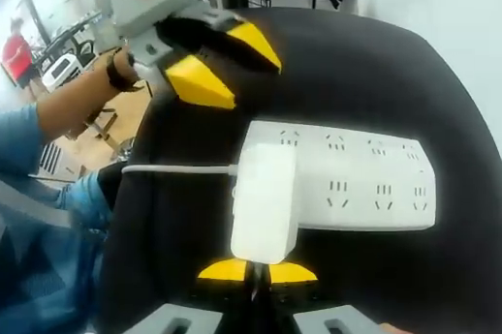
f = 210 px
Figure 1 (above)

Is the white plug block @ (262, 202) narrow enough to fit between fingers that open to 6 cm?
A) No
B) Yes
B
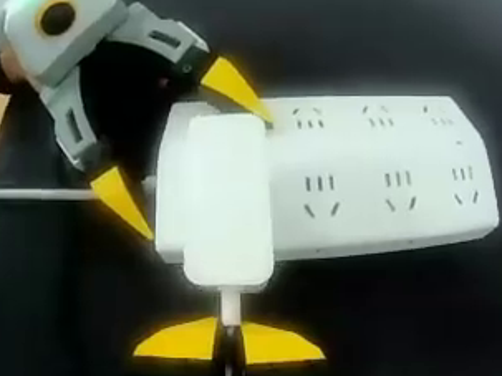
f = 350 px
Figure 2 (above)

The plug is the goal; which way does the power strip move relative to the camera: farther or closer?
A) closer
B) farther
A
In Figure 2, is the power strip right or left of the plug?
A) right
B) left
A
